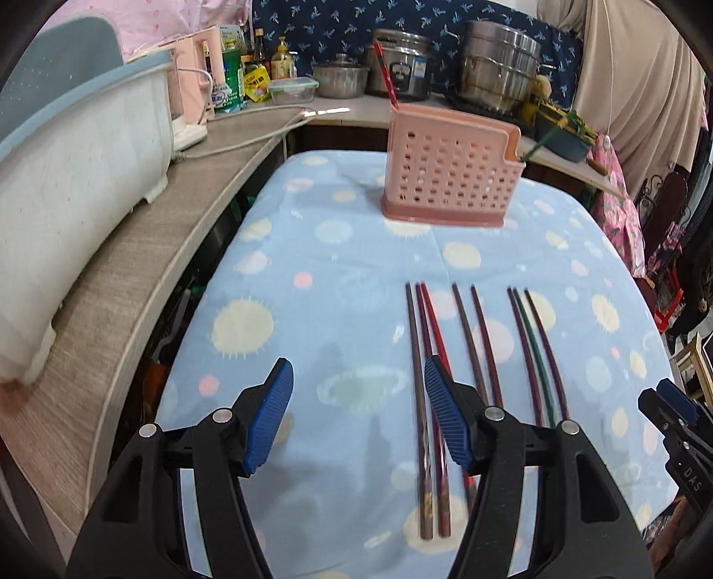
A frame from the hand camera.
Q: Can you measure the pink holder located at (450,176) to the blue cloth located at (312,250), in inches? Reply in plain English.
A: The distance is about 7.4 inches.
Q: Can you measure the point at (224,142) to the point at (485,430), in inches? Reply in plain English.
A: The distance is about 19.9 inches.
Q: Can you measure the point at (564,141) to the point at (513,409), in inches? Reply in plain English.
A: The distance is about 33.6 inches.
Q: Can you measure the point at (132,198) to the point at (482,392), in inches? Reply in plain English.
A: The distance is about 16.1 inches.
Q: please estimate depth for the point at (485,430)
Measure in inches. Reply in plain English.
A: Approximately 2.6 inches.
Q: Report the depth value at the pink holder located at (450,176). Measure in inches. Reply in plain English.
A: Roughly 11.8 inches.
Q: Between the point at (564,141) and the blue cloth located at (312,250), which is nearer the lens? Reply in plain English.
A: The blue cloth located at (312,250), it seems.
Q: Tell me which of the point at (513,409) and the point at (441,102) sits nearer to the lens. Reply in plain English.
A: It looks like the point at (513,409) is nearer.
